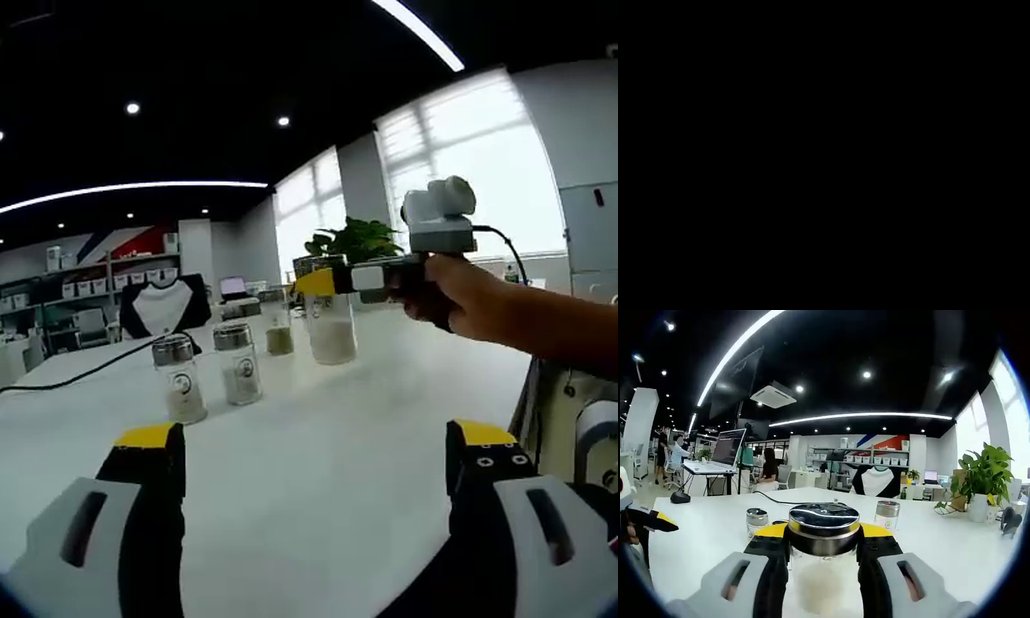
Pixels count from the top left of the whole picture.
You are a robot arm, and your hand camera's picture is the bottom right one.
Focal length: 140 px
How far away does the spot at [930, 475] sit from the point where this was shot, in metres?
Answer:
2.29 m
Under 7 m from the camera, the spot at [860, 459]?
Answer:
yes
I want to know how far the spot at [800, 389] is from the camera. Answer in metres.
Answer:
2.64 m
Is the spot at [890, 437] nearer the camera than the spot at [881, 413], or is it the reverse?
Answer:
the spot at [881, 413]
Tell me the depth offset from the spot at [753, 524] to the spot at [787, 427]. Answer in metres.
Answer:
5.37 m
